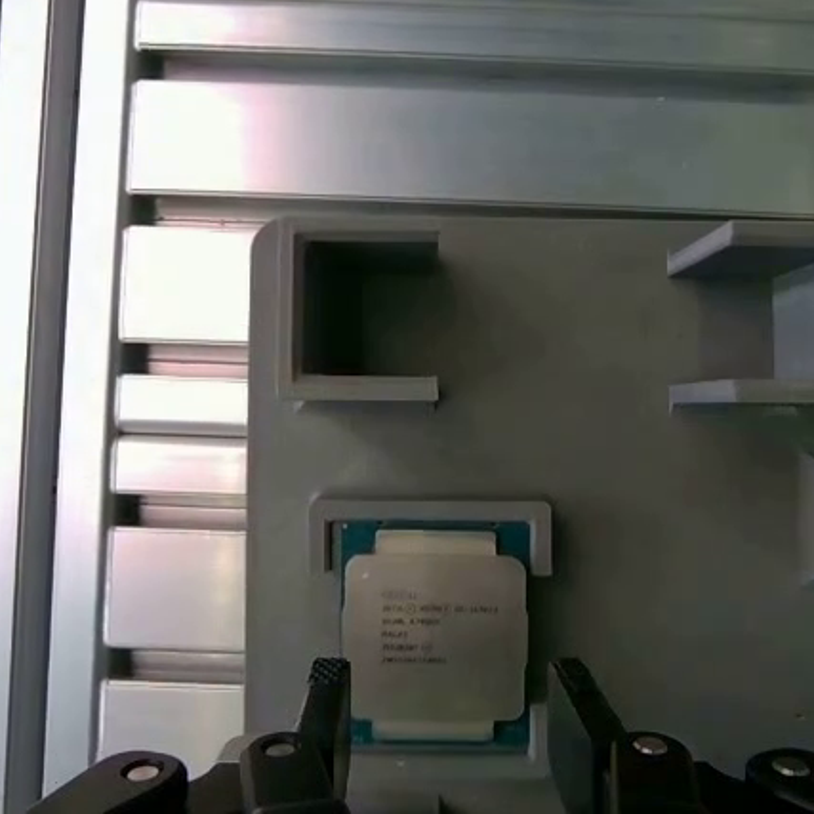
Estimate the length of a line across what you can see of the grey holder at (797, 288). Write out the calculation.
Physical size ~ 3.8 cm
Edges: (777, 223), (778, 402)
Apparent size = sqrt((778 - 777)**2 + (402 - 223)**2) = 179 px
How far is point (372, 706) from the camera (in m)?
0.173
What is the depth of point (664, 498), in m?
0.191
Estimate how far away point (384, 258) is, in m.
0.176
